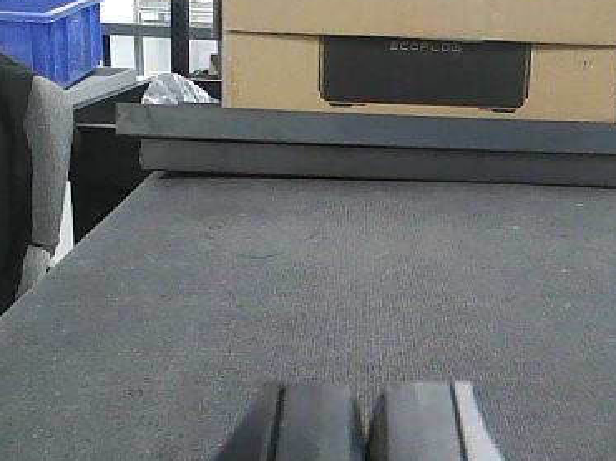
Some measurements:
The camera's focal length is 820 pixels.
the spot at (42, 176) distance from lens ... 1082 mm
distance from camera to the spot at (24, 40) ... 1396 mm
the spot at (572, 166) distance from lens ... 906 mm
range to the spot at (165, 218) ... 801 mm
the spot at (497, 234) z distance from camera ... 751 mm
